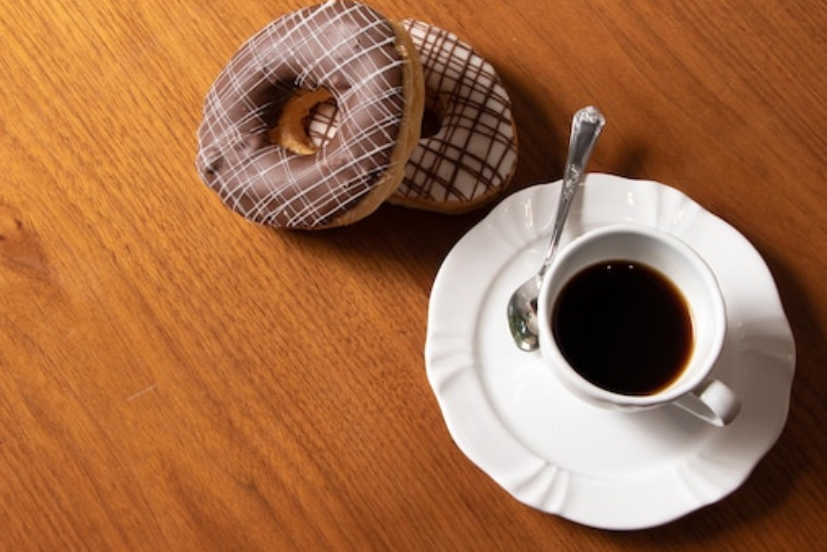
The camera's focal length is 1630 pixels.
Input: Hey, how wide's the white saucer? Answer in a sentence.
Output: For the white saucer, the width is 13.8 centimeters.
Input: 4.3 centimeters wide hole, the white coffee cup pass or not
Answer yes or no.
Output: no
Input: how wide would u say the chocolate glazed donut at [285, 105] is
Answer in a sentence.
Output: To fit around the chocolate glazed donut at [285, 105], the fingers should spread 9.3 centimeters.
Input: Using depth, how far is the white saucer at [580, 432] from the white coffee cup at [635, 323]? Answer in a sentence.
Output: A string stretched from the white saucer at [580, 432] to the white coffee cup at [635, 323] would measure 4.6 centimeters.
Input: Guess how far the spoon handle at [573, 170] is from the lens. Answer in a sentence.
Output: The camera is separated from the spoon handle at [573, 170] by 61.0 centimeters.
